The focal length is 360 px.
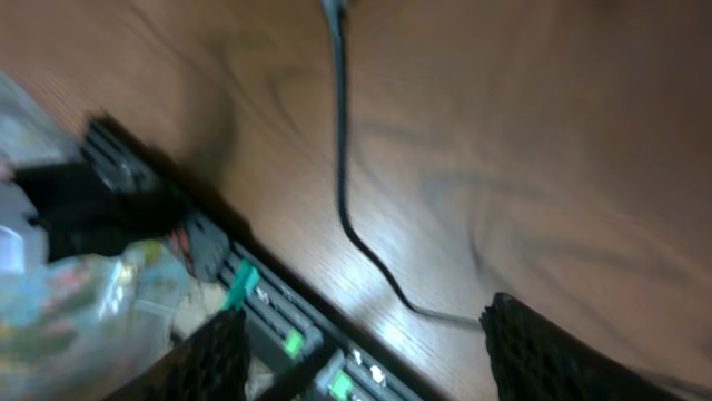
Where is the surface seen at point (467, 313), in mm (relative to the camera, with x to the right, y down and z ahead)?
(103, 102, 321)

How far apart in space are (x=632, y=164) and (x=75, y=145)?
67.5 cm

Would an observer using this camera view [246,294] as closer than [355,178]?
No

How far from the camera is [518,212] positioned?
11.83 inches

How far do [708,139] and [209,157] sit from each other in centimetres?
45.7

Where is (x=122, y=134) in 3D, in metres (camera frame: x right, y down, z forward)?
(-0.314, -0.088, 0.490)

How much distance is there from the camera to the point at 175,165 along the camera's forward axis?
0.454 m

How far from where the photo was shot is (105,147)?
0.475 m

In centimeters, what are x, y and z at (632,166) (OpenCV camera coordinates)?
(21.0, -2.4, 26.9)

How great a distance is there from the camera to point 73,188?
31.4cm

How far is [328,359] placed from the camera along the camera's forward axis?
34.7 centimetres

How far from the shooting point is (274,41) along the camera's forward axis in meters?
0.388

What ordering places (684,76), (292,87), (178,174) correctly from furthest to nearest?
1. (178,174)
2. (292,87)
3. (684,76)

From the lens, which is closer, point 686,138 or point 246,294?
point 686,138

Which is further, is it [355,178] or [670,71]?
[355,178]

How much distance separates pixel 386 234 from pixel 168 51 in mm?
358

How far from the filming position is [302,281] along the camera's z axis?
388 millimetres

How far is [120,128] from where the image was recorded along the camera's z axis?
19.39 inches

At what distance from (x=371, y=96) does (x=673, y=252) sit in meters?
0.271

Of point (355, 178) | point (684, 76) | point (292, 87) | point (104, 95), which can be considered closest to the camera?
point (684, 76)

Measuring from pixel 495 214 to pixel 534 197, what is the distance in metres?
0.033

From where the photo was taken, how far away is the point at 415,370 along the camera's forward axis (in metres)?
0.343

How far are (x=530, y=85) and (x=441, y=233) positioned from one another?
14.4 centimetres
